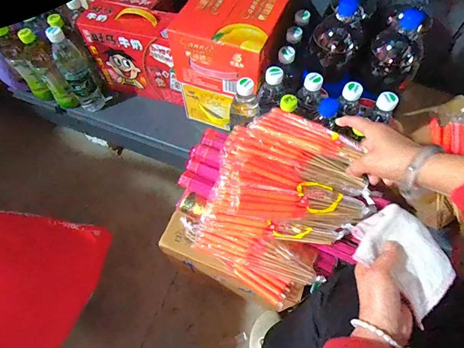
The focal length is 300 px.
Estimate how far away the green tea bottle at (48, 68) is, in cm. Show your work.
Opposite edges: (22, 28), (68, 108)
Actual span ≈ 23.9 cm
Span in the image = √((68 - 22)² + (108 - 28)²) = 92 px
Depth = focal length × actual span / span in the image = 300 × 23.9 / 92 = 77.9 cm
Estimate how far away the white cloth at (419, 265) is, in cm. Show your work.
Opposite edges: (361, 220), (439, 301)
Actual span ≈ 14.8 cm
Span in the image = √((439 - 361)² + (301 - 220)²) = 112 px
Depth = focal length × actual span / span in the image = 300 × 14.8 / 112 = 39.6 cm
